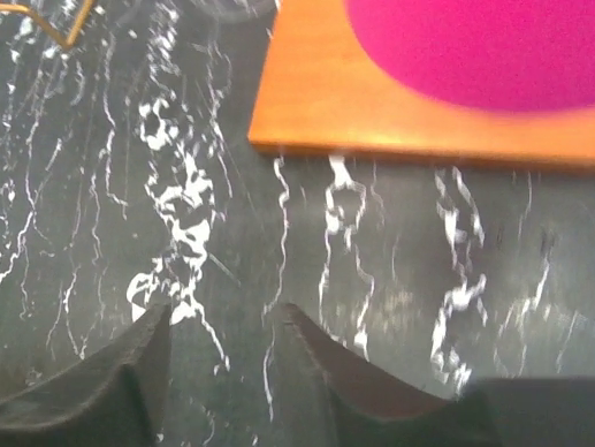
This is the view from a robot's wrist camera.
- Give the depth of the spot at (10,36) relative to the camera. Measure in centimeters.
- 43.2 cm.
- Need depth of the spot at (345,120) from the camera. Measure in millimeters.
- I'd estimate 302 mm.
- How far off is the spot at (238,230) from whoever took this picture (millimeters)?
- It's roughly 319 mm from the lens.
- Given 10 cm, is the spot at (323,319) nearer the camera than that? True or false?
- false
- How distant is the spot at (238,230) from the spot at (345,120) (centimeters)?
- Roughly 9.4 cm in a straight line.
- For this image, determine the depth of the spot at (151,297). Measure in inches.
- 12.6 in.
